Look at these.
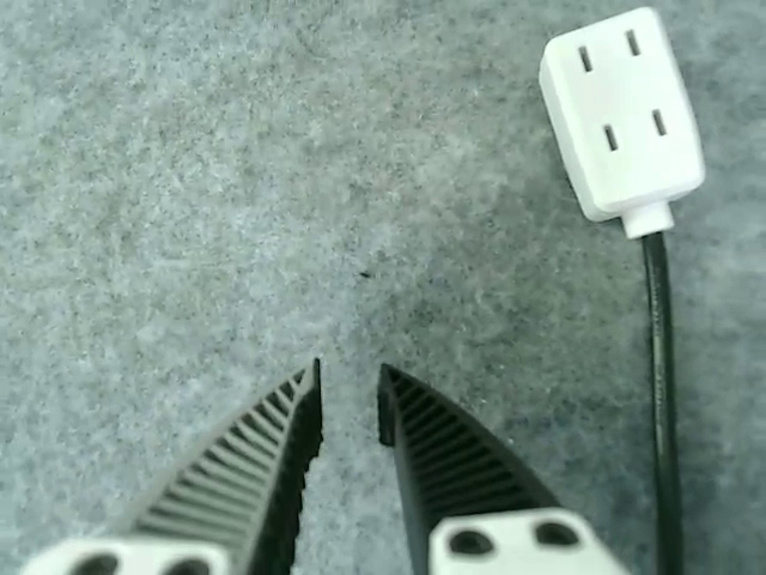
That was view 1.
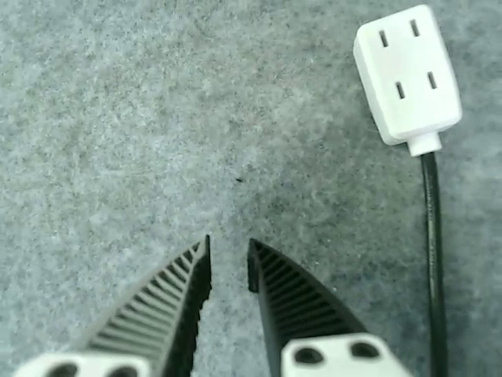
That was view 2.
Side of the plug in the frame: right.
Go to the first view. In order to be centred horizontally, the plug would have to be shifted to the left.
